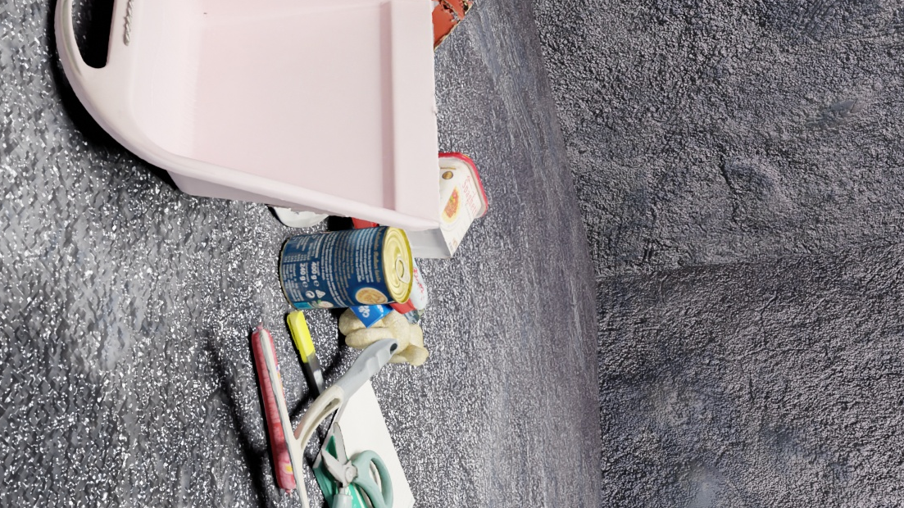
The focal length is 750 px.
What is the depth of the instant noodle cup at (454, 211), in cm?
103.8
